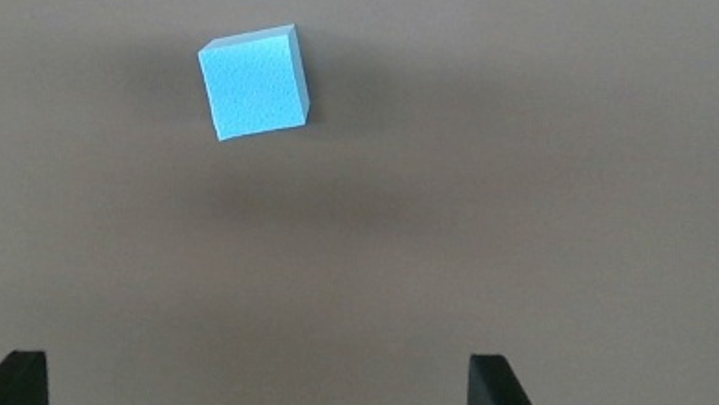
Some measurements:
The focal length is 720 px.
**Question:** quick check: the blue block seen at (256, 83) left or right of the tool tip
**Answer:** left

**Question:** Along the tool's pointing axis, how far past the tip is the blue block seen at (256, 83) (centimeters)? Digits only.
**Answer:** 29.8

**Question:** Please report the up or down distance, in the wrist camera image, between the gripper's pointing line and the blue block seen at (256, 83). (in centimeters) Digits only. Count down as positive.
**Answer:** -4.6

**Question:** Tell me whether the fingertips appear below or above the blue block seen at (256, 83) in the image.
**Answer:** below

